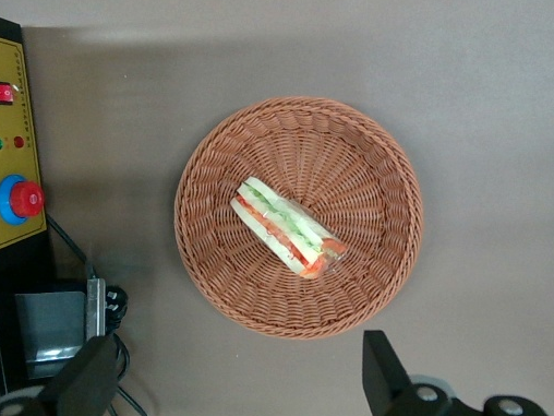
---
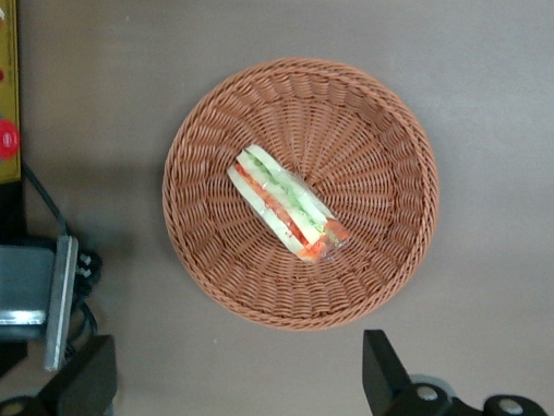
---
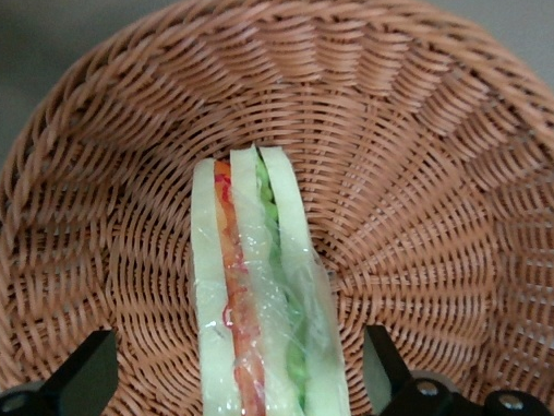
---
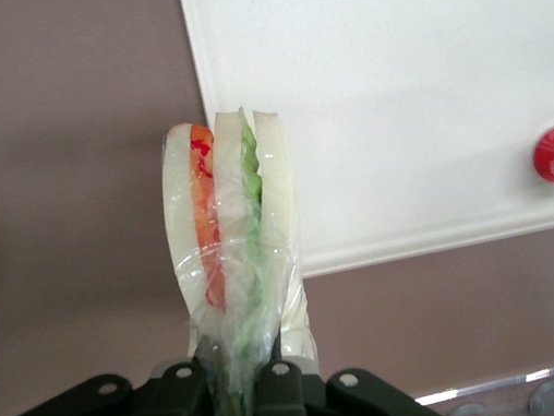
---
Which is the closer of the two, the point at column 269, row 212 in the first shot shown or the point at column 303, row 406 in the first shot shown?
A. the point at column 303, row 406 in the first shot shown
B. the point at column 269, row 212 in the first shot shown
B
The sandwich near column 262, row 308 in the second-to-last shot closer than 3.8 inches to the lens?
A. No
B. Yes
A
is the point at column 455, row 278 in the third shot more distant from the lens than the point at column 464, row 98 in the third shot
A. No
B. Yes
B
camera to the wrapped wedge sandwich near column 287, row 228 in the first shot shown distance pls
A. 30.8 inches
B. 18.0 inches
B
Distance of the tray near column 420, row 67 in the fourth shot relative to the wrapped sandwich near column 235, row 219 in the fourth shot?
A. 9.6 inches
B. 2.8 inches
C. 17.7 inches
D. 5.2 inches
A
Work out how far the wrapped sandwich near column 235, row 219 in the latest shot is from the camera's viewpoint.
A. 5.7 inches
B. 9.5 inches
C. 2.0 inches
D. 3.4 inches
A
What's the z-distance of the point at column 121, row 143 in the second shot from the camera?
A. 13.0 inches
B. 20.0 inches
B
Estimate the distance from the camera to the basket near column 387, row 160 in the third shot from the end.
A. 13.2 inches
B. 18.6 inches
B
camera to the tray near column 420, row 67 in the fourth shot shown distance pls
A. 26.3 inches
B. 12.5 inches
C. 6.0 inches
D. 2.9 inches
B
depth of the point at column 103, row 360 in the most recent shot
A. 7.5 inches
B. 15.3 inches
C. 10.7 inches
B
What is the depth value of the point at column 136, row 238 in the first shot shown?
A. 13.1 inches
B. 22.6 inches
B
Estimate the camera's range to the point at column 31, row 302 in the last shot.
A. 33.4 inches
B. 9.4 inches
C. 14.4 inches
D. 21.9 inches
C
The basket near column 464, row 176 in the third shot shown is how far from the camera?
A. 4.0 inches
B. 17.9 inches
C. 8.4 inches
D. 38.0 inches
C
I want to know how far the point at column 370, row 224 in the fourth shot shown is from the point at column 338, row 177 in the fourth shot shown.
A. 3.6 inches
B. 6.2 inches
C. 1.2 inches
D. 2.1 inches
D
